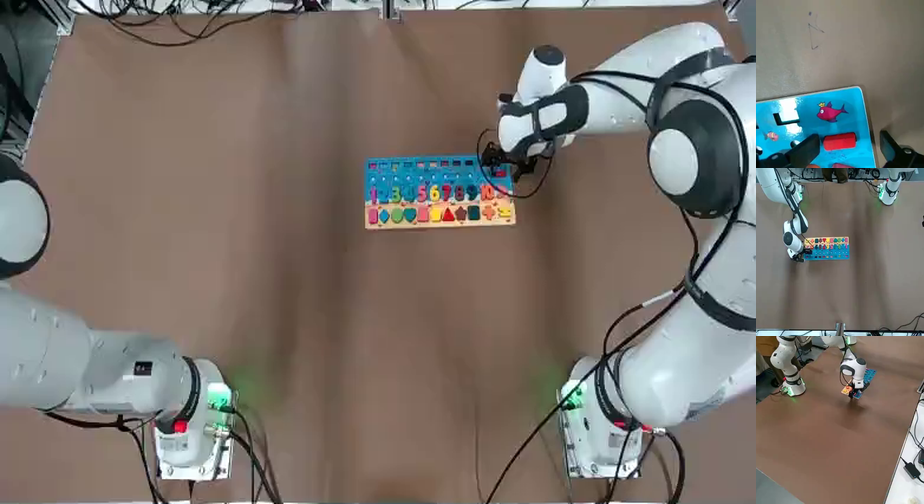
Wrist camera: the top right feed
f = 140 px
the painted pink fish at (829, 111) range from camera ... 137 mm.
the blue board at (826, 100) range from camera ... 134 mm.
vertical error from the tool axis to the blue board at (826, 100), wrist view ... 41 mm up.
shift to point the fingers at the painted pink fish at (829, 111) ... 20 mm left, then 29 mm up.
